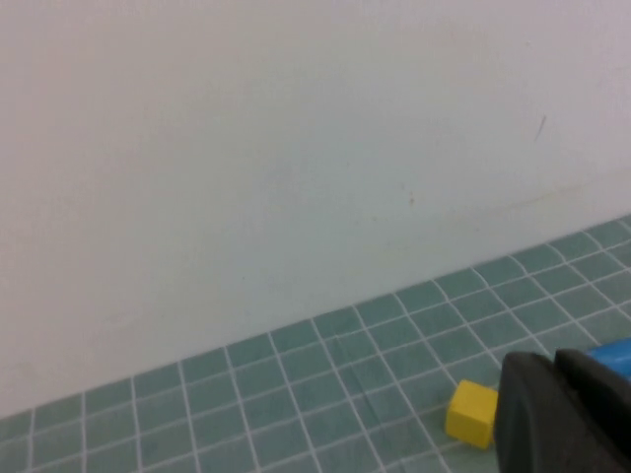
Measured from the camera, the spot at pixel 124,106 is 19.6 inches away.
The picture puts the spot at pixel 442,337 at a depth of 25.9 inches.
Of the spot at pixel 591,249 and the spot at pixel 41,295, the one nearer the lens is the spot at pixel 41,295.
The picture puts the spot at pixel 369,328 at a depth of 27.0 inches.
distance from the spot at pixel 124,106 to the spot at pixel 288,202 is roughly 7.3 inches
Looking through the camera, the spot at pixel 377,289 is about 28.4 inches away.
